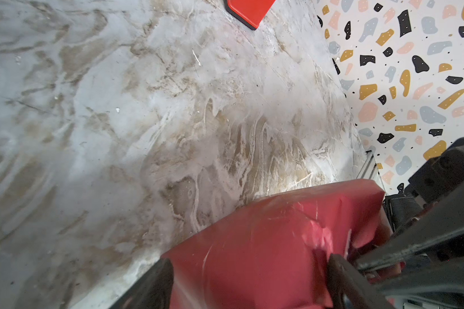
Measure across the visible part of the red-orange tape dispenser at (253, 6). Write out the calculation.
Actual size ~ 6.8 cm
Endpoints: (225, 6), (271, 6)
Apparent size = 271 - 225 = 46 px
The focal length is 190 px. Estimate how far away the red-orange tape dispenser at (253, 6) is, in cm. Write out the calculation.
Distance = focal length * actual size / apparent size = 190 * 6.8 / 46 = 28.1 cm
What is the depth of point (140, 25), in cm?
18.7
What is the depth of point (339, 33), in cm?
59.0
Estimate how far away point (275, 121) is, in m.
0.305
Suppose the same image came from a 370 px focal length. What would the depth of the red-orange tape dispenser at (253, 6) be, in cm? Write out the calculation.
Distance = focal length * actual size / apparent size = 370 * 6.8 / 46 = 54.7 cm
